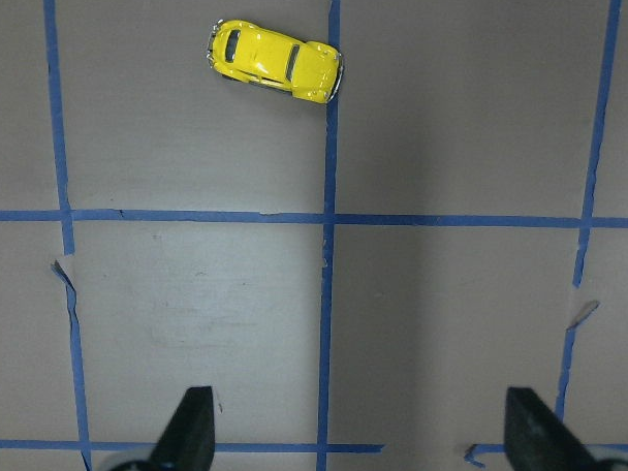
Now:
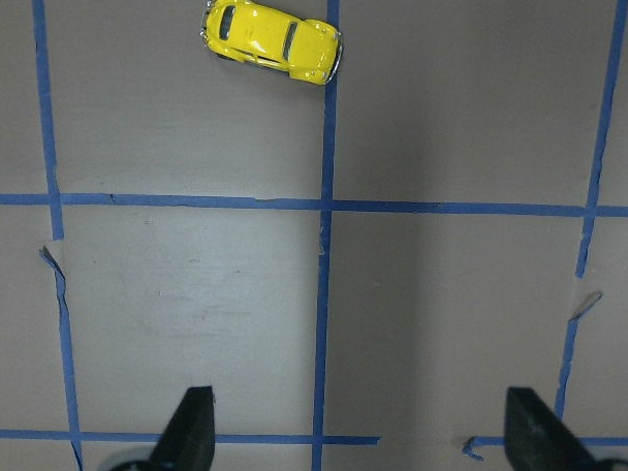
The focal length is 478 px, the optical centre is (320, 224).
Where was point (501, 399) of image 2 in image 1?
[502, 406]
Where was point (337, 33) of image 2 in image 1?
[338, 54]
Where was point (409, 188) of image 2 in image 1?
[409, 202]
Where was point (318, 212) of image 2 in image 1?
[321, 225]
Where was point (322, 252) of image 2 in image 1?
[325, 264]
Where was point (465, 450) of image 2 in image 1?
[467, 458]
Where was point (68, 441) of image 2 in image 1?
[78, 451]
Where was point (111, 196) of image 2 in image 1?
[120, 212]
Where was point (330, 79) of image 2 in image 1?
[331, 97]
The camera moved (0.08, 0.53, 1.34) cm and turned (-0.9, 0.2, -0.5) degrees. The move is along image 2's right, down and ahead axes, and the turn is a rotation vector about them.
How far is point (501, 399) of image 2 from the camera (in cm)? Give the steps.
Same point in image 1: (502, 406)
Lens distortion: small
Without the rotation = (502, 406) rotated by (0.9, -0.2, 0.5) degrees = (497, 399)
Shift in x = 497 - 501 = -4 px, too small to triangulate
Depth ≈ 47.9 cm
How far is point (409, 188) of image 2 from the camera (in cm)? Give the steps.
Same point in image 1: (409, 202)
Lens distortion: small
Without the rotation = (409, 202) rotated by (0.9, -0.2, 0.5) degrees = (408, 195)
Shift in y = 195 - 188 = 7 px, too small to triangulate
Depth ≈ 43.1 cm
